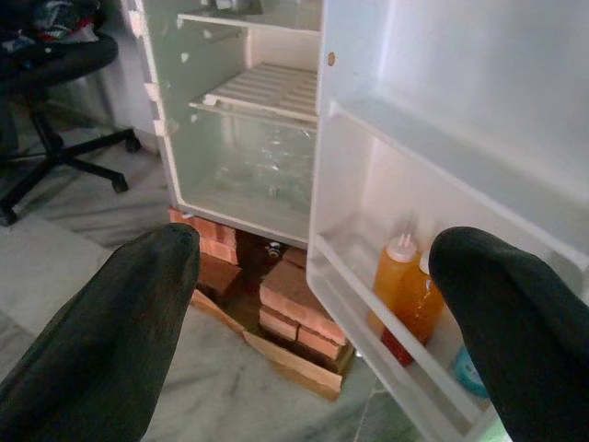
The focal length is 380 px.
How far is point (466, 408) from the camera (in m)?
0.410
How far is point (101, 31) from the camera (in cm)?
122.1
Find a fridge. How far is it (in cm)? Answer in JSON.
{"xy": [329, 126], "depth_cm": 48.1}
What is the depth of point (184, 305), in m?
0.095
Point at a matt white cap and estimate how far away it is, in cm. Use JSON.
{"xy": [401, 249], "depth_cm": 50.3}
